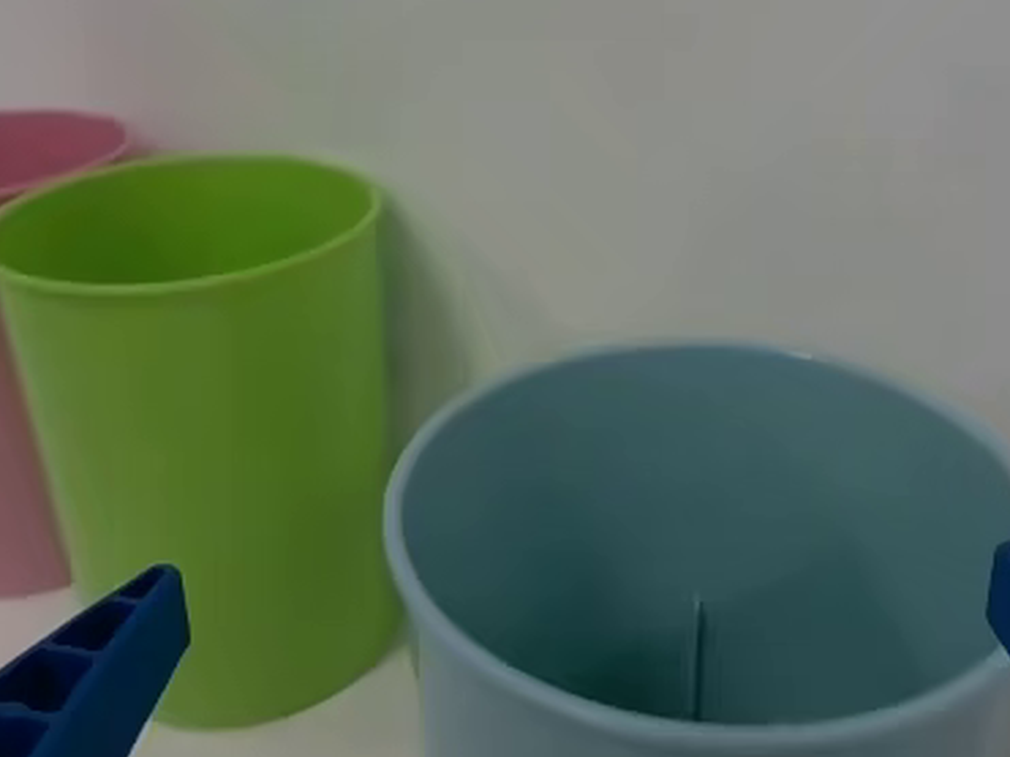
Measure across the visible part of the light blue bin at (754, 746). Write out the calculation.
Real size ≈ 12.9 cm
Opposite edges: (426, 746), (986, 746)
Apparent size = 986 - 426 = 560 px
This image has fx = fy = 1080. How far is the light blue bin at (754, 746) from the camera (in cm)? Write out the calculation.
Distance = focal length × real size / apparent size = 1080 × 12.9 / 560 = 24.9 cm
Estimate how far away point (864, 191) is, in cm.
35.9
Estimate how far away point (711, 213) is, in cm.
39.7
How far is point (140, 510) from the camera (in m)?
0.436
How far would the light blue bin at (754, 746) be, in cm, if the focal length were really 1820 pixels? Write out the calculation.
Distance = focal length × real size / apparent size = 1820 × 12.9 / 560 = 41.9 cm
